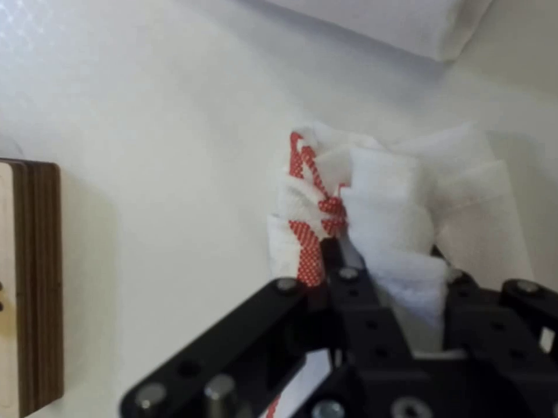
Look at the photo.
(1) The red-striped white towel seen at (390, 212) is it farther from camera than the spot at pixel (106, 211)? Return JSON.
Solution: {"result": false}
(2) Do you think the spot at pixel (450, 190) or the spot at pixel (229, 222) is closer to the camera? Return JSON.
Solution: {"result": "spot at pixel (450, 190)"}
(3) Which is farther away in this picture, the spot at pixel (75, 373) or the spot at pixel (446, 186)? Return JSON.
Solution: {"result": "spot at pixel (75, 373)"}
